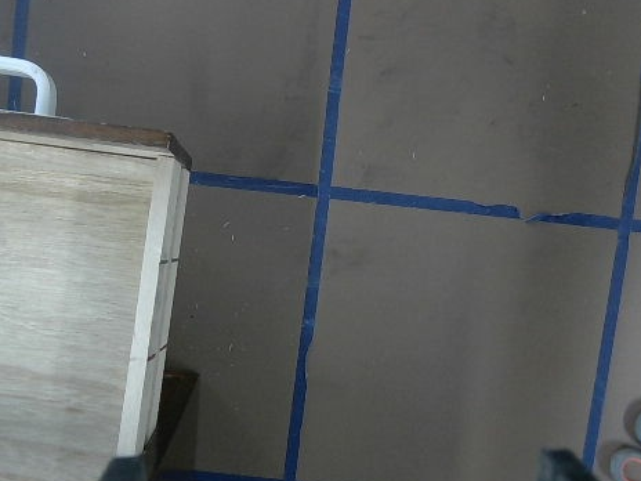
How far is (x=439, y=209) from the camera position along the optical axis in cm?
50.5

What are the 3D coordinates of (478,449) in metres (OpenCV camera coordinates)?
(0.127, 0.169, 0.524)

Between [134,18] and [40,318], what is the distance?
0.241 m

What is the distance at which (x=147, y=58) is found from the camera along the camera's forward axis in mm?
483

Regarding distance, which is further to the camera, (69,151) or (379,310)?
(379,310)

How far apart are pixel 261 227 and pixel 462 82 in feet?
0.623

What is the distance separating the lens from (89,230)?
377mm

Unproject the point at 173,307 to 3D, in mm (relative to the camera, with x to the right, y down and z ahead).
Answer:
(-116, 53, 500)

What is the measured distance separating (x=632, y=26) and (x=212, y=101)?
1.070 feet

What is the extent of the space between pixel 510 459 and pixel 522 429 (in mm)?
27

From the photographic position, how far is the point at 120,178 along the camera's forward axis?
1.222 ft

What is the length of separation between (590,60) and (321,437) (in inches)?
14.22

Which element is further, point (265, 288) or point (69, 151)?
point (265, 288)

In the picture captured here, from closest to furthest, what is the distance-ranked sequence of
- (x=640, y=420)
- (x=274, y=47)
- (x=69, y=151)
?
1. (x=69, y=151)
2. (x=274, y=47)
3. (x=640, y=420)

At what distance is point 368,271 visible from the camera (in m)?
0.506

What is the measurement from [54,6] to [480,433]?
0.470 metres

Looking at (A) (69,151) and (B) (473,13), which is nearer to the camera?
(A) (69,151)

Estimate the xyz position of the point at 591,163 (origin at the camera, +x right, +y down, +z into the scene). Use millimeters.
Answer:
(210, -60, 509)

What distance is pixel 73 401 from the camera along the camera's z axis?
37.5cm

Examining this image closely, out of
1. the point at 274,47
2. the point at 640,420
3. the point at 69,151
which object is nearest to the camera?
the point at 69,151

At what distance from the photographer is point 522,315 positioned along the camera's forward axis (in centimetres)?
51.7

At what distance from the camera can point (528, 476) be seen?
1.735ft

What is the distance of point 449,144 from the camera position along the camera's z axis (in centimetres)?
50.1
